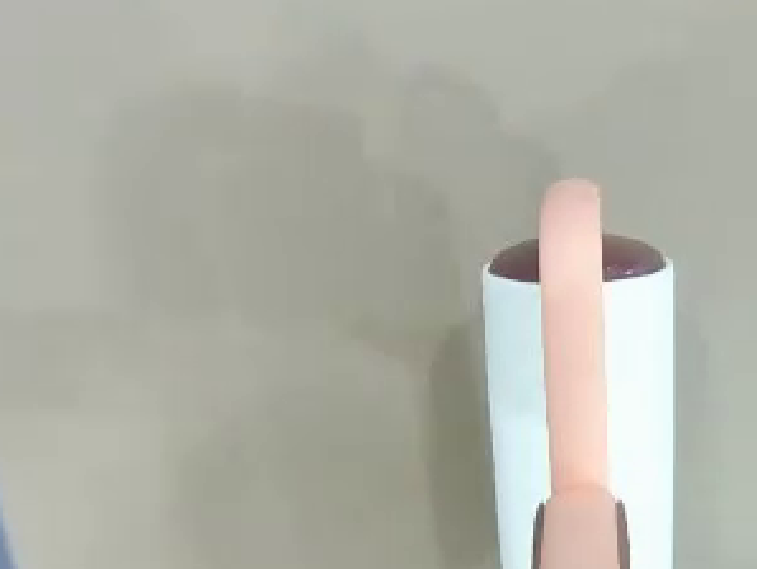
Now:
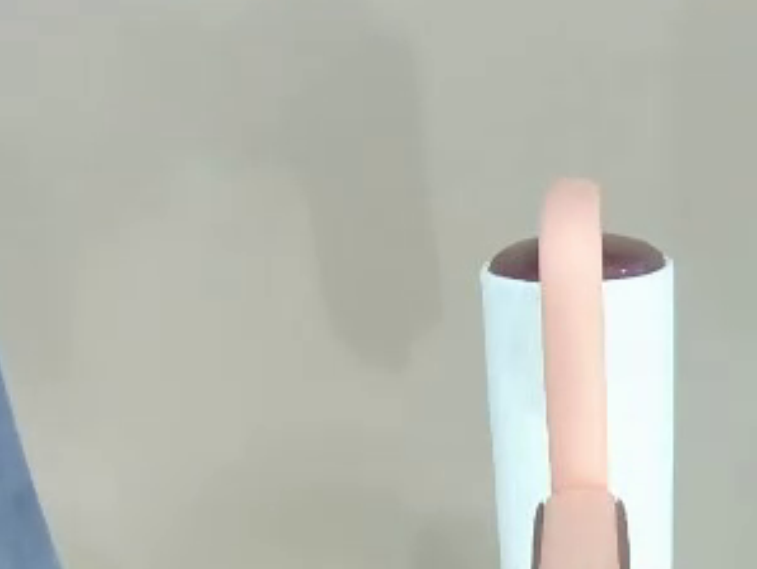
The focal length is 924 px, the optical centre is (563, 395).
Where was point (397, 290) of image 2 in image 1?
hidden
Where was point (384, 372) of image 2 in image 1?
hidden
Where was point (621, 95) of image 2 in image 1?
out of view
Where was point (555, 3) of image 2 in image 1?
out of view
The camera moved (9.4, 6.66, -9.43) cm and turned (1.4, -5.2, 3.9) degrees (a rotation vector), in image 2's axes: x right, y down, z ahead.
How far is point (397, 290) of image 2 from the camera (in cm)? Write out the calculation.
In image 1: hidden, so can't triangulate
Estimated depth ~ 37.1 cm
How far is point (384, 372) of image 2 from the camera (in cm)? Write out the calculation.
In image 1: hidden, so can't triangulate
Estimated depth ~ 37.5 cm
